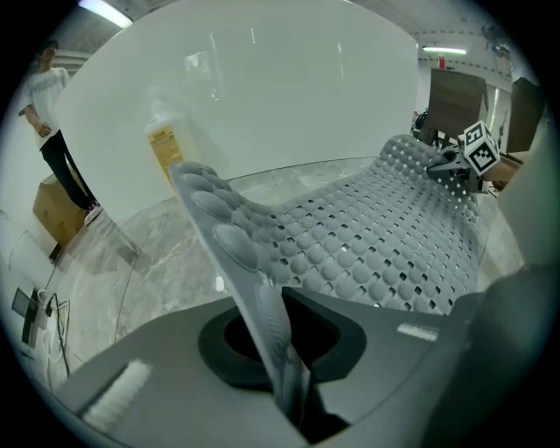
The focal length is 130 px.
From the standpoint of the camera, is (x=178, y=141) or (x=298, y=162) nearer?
(x=178, y=141)

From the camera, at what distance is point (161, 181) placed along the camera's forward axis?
31.3 centimetres

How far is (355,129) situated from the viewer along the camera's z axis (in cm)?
35.1

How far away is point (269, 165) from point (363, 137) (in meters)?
0.35

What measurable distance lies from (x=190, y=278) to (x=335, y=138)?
508 millimetres

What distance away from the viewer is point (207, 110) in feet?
0.78

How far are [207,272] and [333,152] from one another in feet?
1.56

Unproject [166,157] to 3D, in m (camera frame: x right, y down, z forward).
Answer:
(-0.255, -0.148, 0.226)

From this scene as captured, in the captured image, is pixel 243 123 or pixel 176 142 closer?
pixel 176 142

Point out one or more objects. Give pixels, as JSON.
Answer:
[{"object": "white curved bathtub", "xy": [262, 87]}]

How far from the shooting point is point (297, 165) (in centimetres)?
39.7

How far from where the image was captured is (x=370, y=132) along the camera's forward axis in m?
0.36

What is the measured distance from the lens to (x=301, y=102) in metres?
0.28

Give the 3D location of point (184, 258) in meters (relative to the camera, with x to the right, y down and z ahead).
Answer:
(-0.158, 0.060, 0.186)

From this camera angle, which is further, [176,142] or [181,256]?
[176,142]

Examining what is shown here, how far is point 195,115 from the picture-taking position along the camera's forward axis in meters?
0.24

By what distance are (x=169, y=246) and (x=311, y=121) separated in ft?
1.53

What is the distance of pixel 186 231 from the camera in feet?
0.77
